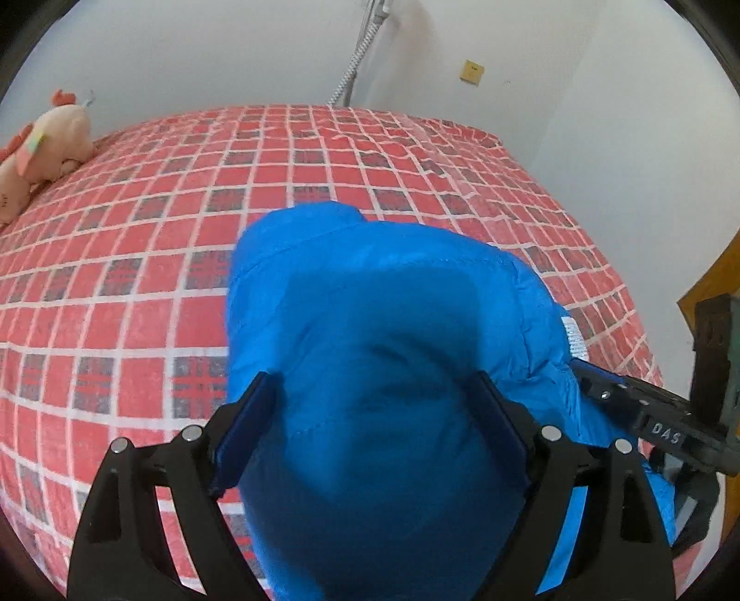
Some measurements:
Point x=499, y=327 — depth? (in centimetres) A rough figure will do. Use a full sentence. In this image, the depth of point x=499, y=327 is roughly 12 centimetres.
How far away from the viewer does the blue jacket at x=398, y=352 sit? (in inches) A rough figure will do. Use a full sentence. Measured from the camera, the blue jacket at x=398, y=352 is 4 inches away.
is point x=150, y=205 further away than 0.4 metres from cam No
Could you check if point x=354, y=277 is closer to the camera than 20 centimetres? Yes
